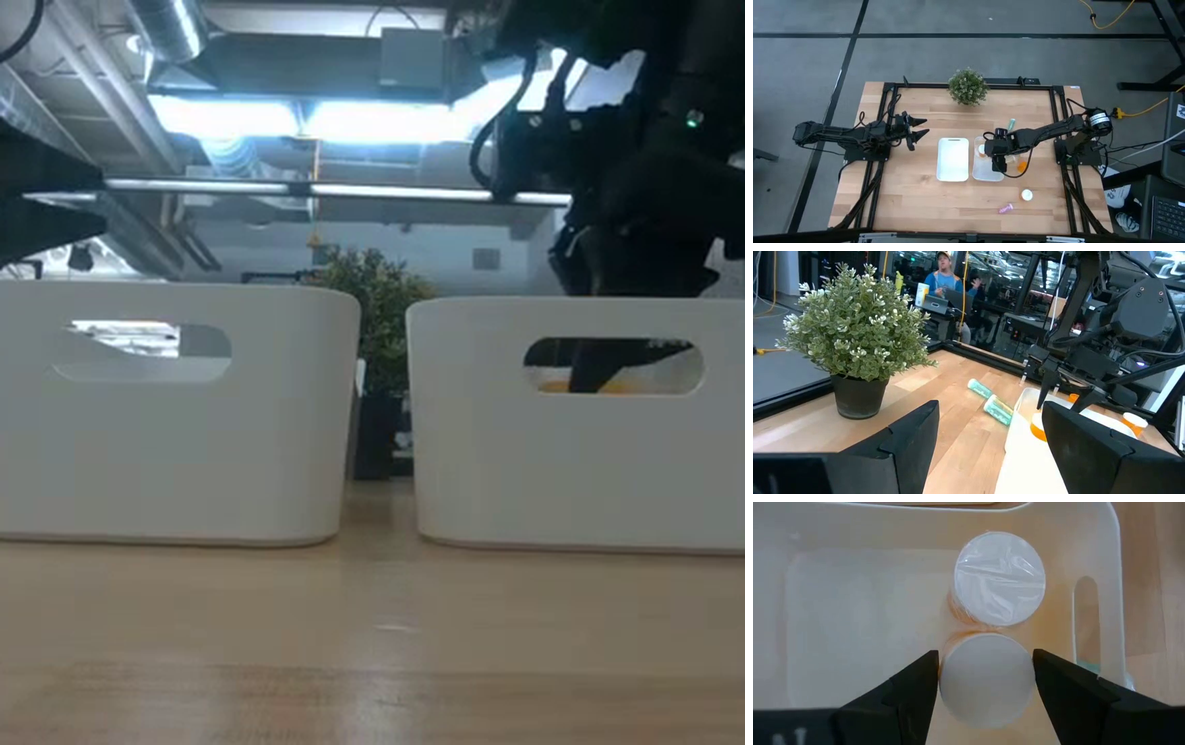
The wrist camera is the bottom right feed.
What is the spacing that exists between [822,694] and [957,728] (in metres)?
0.10

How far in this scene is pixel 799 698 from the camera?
0.15 m

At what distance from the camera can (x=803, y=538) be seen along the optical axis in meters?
0.15

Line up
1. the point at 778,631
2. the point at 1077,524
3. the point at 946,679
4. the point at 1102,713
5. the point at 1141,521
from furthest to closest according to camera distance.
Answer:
the point at 1141,521, the point at 778,631, the point at 1077,524, the point at 946,679, the point at 1102,713

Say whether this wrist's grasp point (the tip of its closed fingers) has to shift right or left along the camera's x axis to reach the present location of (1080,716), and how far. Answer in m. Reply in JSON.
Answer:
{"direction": "right", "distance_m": 0.026}

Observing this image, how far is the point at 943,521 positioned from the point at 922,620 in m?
0.08

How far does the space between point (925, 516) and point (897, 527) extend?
22 millimetres

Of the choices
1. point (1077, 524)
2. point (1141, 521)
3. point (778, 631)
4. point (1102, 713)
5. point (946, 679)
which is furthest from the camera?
point (1141, 521)

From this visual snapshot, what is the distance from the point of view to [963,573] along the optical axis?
0.10 m

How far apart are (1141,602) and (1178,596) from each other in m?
0.04

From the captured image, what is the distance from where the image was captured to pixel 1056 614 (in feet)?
0.60

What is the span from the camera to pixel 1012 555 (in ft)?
0.33

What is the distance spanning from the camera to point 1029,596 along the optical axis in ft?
0.34

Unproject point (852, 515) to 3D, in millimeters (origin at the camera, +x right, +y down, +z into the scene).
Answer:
(-83, -77, 155)

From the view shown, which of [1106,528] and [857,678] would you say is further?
[857,678]

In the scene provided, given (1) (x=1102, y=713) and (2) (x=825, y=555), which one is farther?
(2) (x=825, y=555)

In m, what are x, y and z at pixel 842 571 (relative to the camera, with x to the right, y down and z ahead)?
(-0.090, -0.038, 0.155)

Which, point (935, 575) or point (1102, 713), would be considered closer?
point (1102, 713)

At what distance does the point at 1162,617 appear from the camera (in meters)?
0.20

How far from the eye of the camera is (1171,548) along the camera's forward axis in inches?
7.91

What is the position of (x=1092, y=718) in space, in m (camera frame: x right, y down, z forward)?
(0.037, 0.028, 0.065)

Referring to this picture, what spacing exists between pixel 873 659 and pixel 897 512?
108mm

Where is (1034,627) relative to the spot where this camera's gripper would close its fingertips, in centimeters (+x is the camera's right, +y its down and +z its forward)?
(4.3, -1.6, 6.9)

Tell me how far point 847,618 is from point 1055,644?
0.16m

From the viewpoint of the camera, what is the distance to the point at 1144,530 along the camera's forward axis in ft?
0.65

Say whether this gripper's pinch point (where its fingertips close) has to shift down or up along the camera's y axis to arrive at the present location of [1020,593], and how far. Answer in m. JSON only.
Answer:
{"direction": "up", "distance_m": 0.032}

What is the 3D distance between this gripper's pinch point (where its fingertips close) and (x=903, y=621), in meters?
0.08
